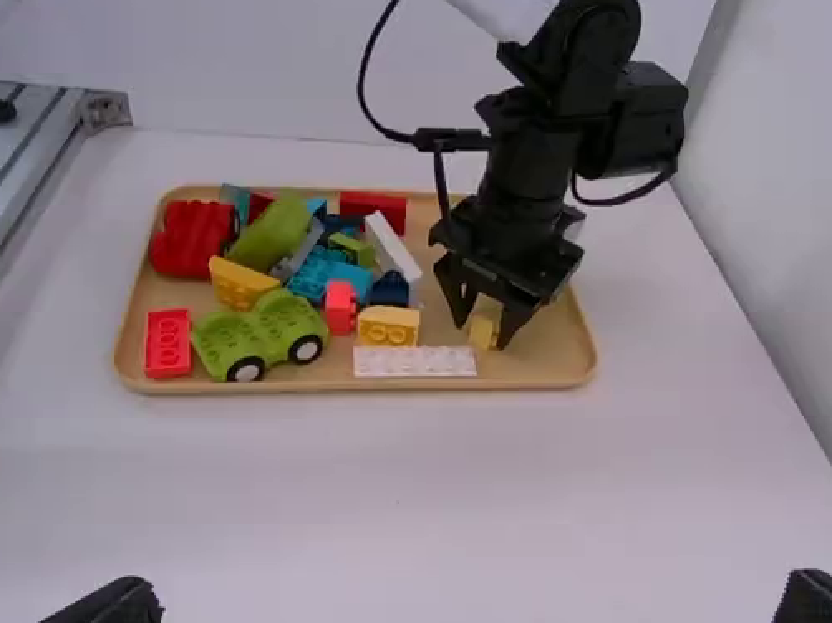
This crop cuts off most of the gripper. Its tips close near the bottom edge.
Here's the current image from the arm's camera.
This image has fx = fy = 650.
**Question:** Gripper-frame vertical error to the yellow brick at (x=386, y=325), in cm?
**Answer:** 12 down

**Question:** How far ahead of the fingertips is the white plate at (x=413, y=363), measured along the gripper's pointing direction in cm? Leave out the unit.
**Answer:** 39

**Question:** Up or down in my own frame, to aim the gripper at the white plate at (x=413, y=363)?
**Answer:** down

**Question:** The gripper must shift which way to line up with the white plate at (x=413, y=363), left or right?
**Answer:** left

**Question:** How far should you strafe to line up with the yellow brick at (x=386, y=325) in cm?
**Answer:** 7 left

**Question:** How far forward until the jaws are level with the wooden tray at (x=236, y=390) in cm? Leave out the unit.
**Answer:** 35

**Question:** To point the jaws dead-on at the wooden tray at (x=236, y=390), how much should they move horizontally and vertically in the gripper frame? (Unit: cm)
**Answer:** 17 left / 15 down

